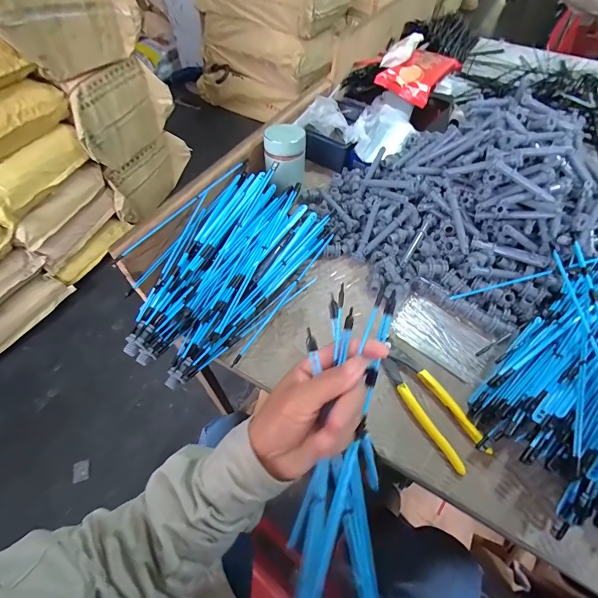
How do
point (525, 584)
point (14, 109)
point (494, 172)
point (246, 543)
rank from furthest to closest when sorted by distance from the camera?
point (14, 109)
point (525, 584)
point (246, 543)
point (494, 172)

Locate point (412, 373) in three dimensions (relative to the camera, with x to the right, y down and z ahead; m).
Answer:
(0.141, 0.092, 0.420)

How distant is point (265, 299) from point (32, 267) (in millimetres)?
1149

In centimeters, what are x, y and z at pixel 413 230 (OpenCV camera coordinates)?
(17.1, -10.1, 50.3)

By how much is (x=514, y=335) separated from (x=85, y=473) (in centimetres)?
120.6

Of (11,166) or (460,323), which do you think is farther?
(11,166)

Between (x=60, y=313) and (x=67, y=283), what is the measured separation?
0.124 m

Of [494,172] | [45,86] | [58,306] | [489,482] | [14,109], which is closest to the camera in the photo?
[489,482]

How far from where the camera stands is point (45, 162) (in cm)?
112.0

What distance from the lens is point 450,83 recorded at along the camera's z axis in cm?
75.7

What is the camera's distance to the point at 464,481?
0.350 m

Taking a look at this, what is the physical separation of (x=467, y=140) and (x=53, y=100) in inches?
51.29

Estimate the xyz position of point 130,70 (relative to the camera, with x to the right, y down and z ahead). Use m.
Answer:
(-0.612, -0.831, 1.230)

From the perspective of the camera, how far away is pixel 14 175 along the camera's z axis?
3.477ft

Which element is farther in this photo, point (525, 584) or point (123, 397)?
point (123, 397)

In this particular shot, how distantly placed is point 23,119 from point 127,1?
1.647 feet

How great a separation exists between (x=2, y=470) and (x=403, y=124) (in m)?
1.478

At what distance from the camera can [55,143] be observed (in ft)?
3.760

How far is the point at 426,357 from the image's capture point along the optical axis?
43.3cm

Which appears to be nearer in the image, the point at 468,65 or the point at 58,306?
the point at 468,65

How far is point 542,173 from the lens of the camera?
44.1cm

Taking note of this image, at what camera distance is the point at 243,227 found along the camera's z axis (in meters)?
0.467

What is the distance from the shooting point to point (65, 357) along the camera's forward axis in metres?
1.253
